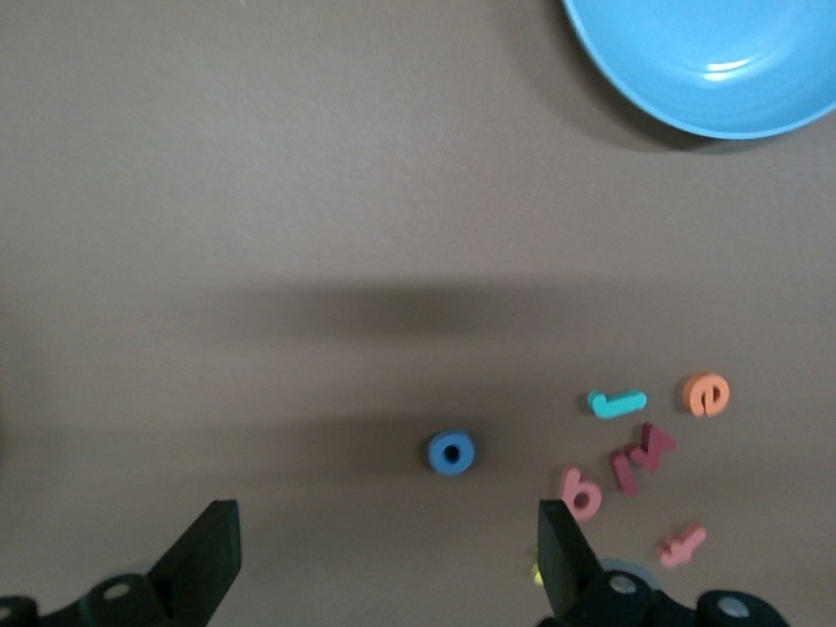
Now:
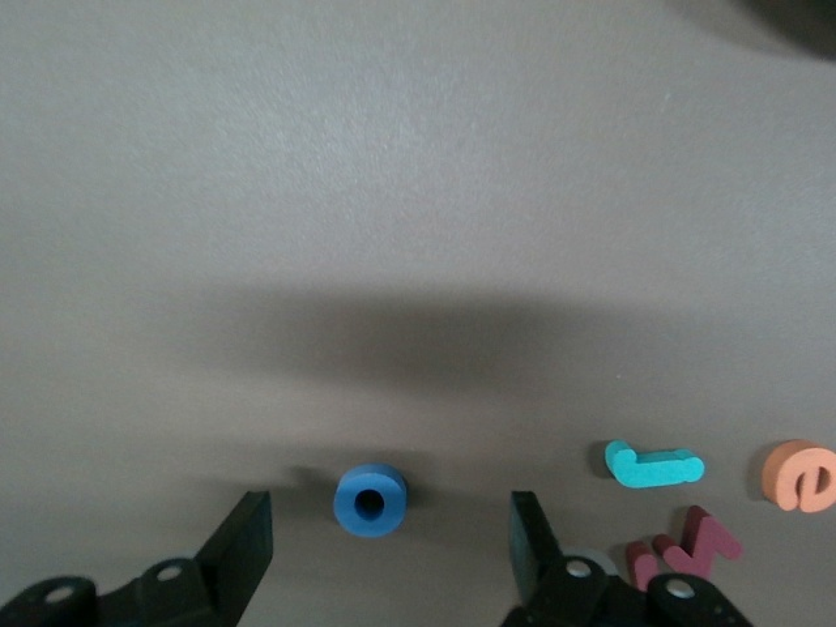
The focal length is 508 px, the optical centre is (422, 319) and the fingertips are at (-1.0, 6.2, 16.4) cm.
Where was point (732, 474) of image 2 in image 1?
[664, 399]
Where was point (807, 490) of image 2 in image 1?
[708, 402]
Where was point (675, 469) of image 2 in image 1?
[630, 402]
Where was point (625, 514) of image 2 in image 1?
[604, 434]
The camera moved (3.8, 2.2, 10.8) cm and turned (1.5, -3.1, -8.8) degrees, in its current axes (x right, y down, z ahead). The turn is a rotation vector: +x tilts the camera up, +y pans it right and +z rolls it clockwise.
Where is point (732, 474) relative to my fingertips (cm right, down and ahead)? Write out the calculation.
In image 1: (664, 399)
Lens distortion: small
Without the rotation = (664, 399) rotated by (-1.5, 3.1, 8.8) degrees = (683, 455)
Shift in x = 683 - 732 = -49 px
Pixels from centre = 683 - 422 = 261 px
Depth = (focal length * move right - pixels from centre * move ahead) / shift = (508 * 3.8 - 261 * 10.8) / (-49) = (1930.4 - 2818.8) / (-49) = -888.4 / (-49) = 18.1 cm
Right of the camera = (x - centre x) * depth / focal length = (732 - 422) * 18.1 / 508 = 11.0 cm
Down from the camera = (y - centre y) * depth / focal length = (474 - 319) * 18.1 / 508 = 5.5 cm
From the fingertips = (right, down, depth) - fingertips = (11.0, 5.5, 18.1) - (-1.0, 6.2, 16.4) = (12.0, -0.7, 1.7) cm
Is that point where the fingertips would close? no
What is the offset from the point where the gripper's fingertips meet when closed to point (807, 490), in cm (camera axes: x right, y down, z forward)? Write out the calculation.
In image 1: (708, 402)
Lens distortion: small
Without the rotation = (708, 402) rotated by (-1.5, 3.1, 8.8) degrees = (729, 465)
Shift in x = 729 - 807 = -78 px
Pixels from centre = 729 - 422 = 307 px
Depth = (focal length * move right - pixels from centre * move ahead) / shift = (508 * 3.8 - 307 * 10.8) / (-78) = (1930.4 - 3315.6) / (-78) = -1385.2 / (-78) = 17.8 cm
Right of the camera ~ 13.7 cm
Down from the camera ~ 6.1 cm
From the fingertips = (right, down, depth) - fingertips = (13.7, 6.1, 17.8) - (-1.0, 6.2, 16.4) = (14.7, -0.1, 1.4) cm
Is that point where the fingertips would close? no
